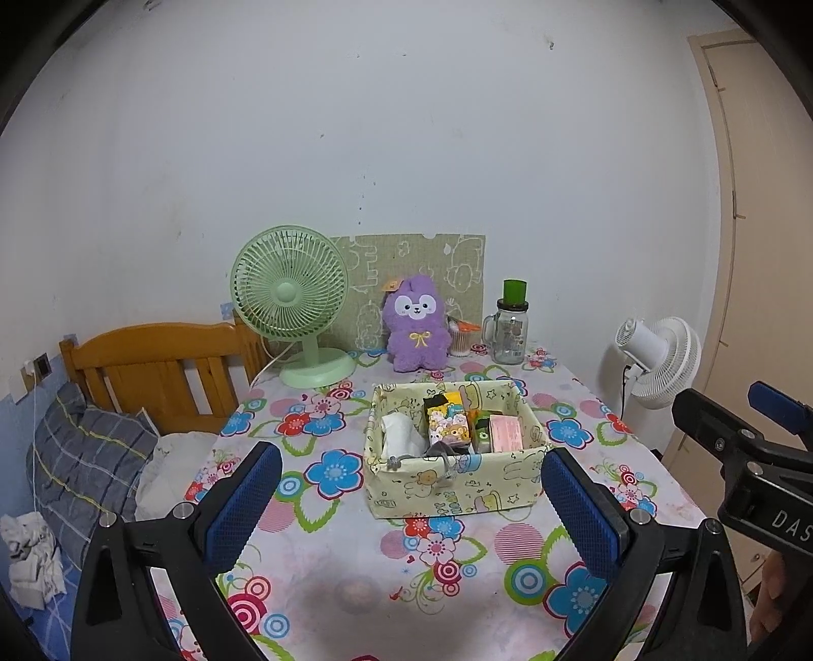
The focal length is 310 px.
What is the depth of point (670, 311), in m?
0.85
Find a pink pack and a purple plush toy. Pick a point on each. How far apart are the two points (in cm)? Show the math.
Pink pack: at (506, 432), depth ≈ 36.2 cm
Purple plush toy: at (417, 326), depth ≈ 66.2 cm
Offset across the image ≈ 18.6 cm
Depth offset = 66.2 - 36.2 = 30.0 cm
Total distance = √(offset across the image² + depth offset²) = √(18.6² + 30.0²) = 35.3 cm
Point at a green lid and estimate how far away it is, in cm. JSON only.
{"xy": [515, 292], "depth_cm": 63.9}
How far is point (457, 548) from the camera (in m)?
0.28
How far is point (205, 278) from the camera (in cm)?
66.8
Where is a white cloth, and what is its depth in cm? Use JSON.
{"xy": [402, 435], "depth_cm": 37.0}
